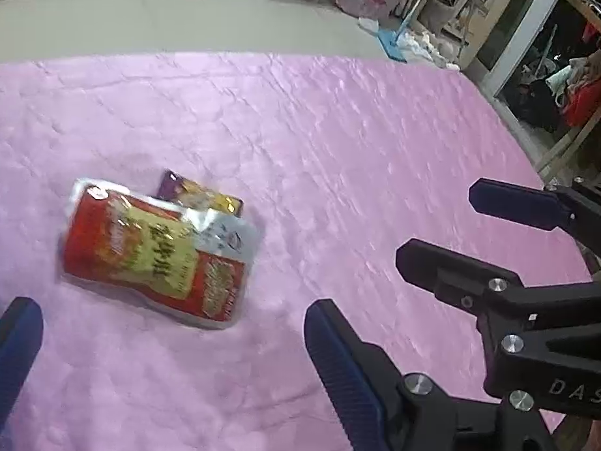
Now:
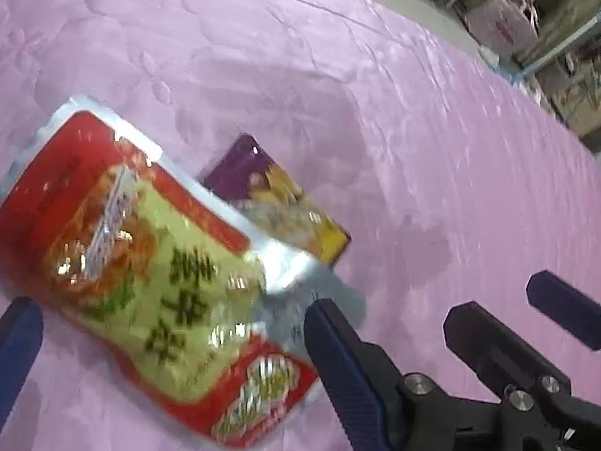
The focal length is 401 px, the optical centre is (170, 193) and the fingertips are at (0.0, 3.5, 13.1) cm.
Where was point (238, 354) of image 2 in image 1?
[196, 263]
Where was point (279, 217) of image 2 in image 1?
[194, 200]
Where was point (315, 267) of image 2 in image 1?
[220, 215]
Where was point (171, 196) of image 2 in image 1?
[139, 206]
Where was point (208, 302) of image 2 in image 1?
[173, 244]
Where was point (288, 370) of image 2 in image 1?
[225, 265]
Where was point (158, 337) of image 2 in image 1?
[157, 266]
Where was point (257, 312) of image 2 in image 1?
[197, 241]
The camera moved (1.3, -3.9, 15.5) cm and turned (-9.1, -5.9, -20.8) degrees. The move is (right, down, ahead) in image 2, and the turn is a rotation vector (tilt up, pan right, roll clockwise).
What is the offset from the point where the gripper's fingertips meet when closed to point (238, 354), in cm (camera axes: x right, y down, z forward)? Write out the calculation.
Same point in image 1: (196, 263)
Lens distortion: small
Without the rotation = (196, 263) rotated by (9.1, 5.9, 20.8) degrees = (221, 212)
Disparity in y = 212 - 354 = -142 px
Pixels from centre = 212 - 193 = 19 px
Depth = (focal length * move down - pixels from centre * move ahead) / disparity = (401 * (-3.9) - 19 * 15.5) / (-142) = (-1563.9 - 294.5) / (-142) = -1858.4 / (-142) = 13.1 cm
Right of the camera ~ 2.4 cm
Down from the camera ~ 5.6 cm
From the fingertips = (right, down, depth) - fingertips = (2.4, 5.6, 13.1) - (0.0, 3.5, 13.1) = (2.4, 2.1, 0.0) cm
Between the fingers? no
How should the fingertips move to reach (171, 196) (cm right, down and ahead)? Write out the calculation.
Same point in image 1: (139, 206)
Lens distortion: small
Without the rotation = (139, 206) rotated by (9.1, 5.9, 20.8) degrees = (188, 139)
Disparity in y = 139 - 196 = -57 px
Pixels from centre = 139 - 193 = -54 px
Depth = (focal length * move down - pixels from centre * move ahead) / disparity = (401 * (-3.9) - (-54) * 15.5) / (-57) = (-1563.9 - (-837)) / (-57) = -726.9 / (-57) = 12.8 cm
Right of the camera = (x - centre x) * depth / focal length = (171 - 170) * 12.8 / 401 = 0.0 cm
Down from the camera = (y - centre y) * depth / focal length = (196 - 193) * 12.8 / 401 = 0.1 cm
From the fingertips = (right, down, depth) - fingertips = (0.0, 0.1, 12.8) - (0.0, 3.5, 13.1) = (0.0, -3.4, -0.3) cm
Between the fingers? no
